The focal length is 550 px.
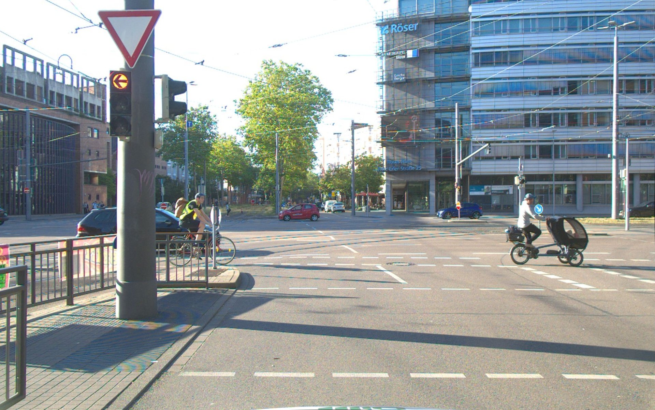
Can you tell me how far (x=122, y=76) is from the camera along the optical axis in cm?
714

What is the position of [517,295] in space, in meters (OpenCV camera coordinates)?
(3.14, 1.53, 9.41)

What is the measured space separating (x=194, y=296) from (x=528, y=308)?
525cm

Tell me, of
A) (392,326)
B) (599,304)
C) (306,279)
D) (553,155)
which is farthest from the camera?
(553,155)

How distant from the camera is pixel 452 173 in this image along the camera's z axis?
62.5m

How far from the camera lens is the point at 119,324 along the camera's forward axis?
703 centimetres

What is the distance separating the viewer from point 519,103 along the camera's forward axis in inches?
2351

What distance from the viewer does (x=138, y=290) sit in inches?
287

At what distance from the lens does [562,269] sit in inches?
517

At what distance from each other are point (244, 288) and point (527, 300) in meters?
4.95

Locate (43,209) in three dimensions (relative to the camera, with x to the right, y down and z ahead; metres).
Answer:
(-36.51, 0.94, 69.50)

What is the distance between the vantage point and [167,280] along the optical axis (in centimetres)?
986

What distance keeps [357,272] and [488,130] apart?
168 ft

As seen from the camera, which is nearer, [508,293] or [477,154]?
[508,293]

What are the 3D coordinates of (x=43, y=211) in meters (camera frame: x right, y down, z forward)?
(-36.40, 1.18, 69.37)

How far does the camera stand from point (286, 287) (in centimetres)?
1014

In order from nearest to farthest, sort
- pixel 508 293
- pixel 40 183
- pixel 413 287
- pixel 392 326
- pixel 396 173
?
pixel 392 326
pixel 508 293
pixel 413 287
pixel 396 173
pixel 40 183

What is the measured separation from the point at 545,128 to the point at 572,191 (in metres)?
9.88

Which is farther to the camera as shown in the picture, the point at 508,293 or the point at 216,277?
the point at 216,277

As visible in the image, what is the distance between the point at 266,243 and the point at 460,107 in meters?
44.7

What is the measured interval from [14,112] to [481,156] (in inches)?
2290

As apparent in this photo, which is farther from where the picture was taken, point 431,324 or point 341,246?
point 341,246

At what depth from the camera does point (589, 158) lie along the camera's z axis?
194 feet
